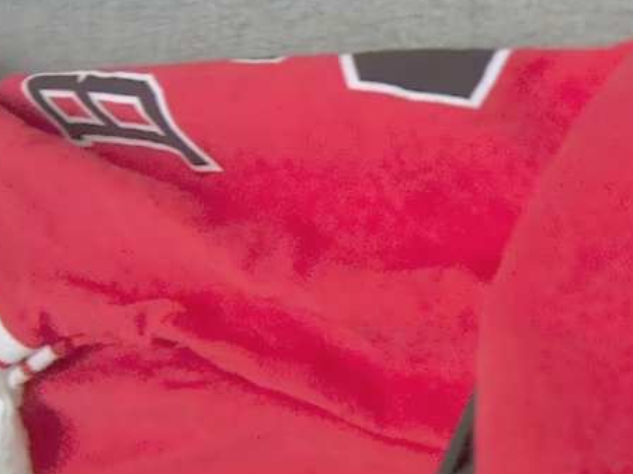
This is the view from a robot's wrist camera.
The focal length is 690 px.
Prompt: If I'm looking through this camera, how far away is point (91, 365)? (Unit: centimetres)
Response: 23.5 cm

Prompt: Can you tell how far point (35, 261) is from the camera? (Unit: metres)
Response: 0.240 m

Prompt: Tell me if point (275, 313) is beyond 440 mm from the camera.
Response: nope

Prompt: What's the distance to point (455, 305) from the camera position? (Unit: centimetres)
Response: 15.4 cm

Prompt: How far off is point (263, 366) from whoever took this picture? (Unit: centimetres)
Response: 18.7 cm

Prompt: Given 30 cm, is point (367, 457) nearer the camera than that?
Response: yep

